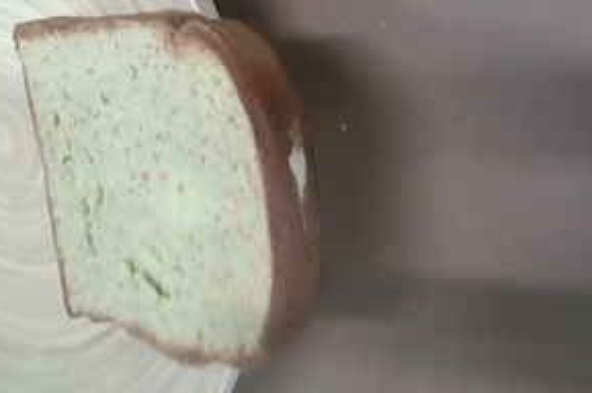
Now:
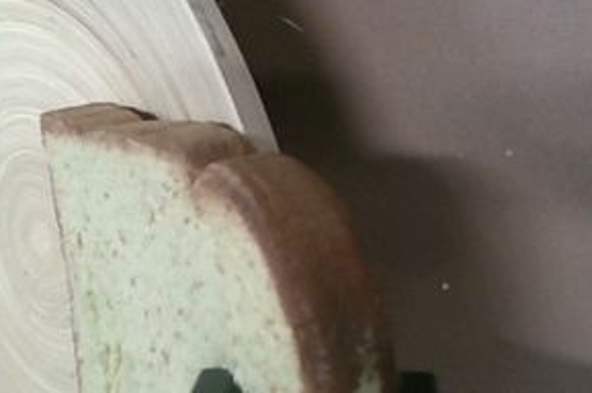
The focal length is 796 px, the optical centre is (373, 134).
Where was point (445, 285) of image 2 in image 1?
[343, 126]
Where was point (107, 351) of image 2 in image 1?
[85, 200]
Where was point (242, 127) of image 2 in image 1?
[198, 9]
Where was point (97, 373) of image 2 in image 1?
[76, 222]
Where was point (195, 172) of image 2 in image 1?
[174, 30]
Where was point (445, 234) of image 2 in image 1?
[341, 90]
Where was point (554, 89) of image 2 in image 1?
out of view
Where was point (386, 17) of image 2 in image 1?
out of view
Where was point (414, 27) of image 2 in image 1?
out of view
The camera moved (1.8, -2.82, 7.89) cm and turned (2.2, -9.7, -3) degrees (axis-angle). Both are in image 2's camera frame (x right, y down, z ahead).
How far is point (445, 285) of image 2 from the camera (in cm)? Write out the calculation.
In image 1: (343, 126)
Lens distortion: small
Corrected for the turn = (343, 126) rotated by (-2.2, 9.7, 3) degrees = (478, 159)
Shift in y = 159 − 285 = -126 px
Pixels from centre = 159 − 134 = 25 px
Depth = (focal length × move down − pixels from centre × move ahead) ÷ shift = (796 × (-2.82) − 25 × 7.89) ÷ (-126) = (-2244.72 − 197.25) ÷ (-126) = -2441.97 ÷ (-126) = 19.4 cm
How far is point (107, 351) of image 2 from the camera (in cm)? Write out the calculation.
In image 1: (85, 200)
Lens distortion: small
Corrected for the turn = (85, 200) rotated by (-2.2, 9.7, 3) degrees = (225, 216)
Shift in y = 216 − 351 = -135 px
Pixels from centre = 216 − 134 = 82 px
Depth = (focal length × move down − pixels from centre × move ahead) ÷ shift = (796 × (-2.82) − 82 × 7.89) ÷ (-135) = (-2244.72 − 646.98) ÷ (-135) = -2891.7 ÷ (-135) = 21.4 cm
